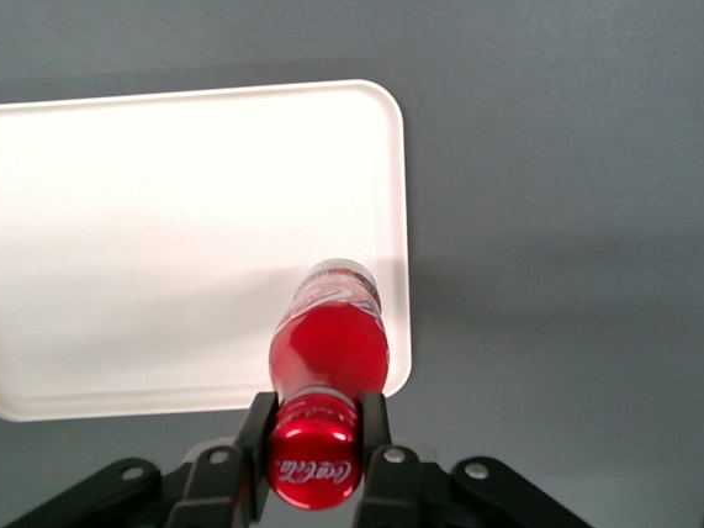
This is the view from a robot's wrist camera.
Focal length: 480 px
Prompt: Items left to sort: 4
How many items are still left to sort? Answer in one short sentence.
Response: There are 4 items left to sort.

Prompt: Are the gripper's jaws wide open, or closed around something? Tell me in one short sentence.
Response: The jaws are closed around something.

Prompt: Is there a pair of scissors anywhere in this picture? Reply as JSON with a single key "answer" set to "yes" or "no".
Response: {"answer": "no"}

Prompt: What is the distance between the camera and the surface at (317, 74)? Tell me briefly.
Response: Somewhere near 36.6 cm.

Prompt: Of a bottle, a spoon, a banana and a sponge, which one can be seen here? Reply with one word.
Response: Bottle

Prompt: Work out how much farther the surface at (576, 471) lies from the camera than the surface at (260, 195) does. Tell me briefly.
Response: Around 8.2 cm, I think.

